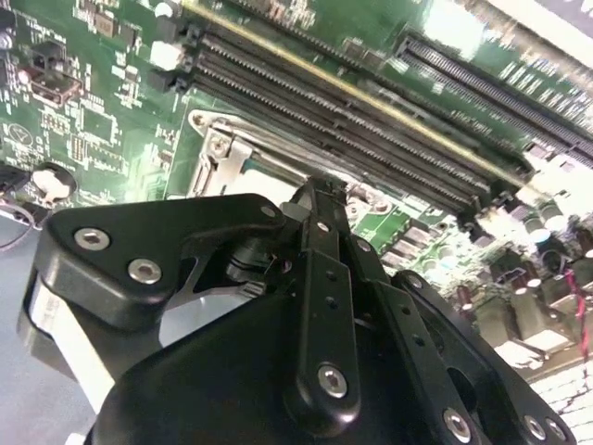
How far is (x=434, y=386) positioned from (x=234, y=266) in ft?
0.200

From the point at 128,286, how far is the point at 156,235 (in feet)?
0.053

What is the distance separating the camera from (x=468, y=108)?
140 mm

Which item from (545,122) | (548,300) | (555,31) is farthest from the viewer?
(548,300)

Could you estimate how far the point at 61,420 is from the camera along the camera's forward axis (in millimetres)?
173

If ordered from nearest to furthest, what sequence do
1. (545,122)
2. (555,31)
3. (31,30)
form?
1. (555,31)
2. (545,122)
3. (31,30)

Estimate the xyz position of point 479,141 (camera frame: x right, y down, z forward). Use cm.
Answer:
(7.5, -3.2, 14.8)

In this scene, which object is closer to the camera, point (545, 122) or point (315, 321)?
point (315, 321)

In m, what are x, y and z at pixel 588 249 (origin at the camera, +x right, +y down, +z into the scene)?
(0.131, 0.013, 0.162)

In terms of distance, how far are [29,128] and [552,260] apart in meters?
0.262

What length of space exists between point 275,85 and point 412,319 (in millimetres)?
102

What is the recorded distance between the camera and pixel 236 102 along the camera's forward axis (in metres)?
0.152

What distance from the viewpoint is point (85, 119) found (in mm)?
174

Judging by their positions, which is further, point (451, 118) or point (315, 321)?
point (451, 118)

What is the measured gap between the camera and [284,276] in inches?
4.15

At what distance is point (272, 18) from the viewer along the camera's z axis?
130 millimetres

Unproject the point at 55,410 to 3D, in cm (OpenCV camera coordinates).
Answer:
(-11.5, 9.1, 17.4)

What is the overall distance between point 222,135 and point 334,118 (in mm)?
49

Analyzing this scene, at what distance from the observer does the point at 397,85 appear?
0.139m

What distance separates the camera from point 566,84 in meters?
0.129

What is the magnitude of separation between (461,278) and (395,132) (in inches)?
3.96

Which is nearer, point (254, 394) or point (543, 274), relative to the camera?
point (254, 394)

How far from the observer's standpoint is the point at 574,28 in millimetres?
60
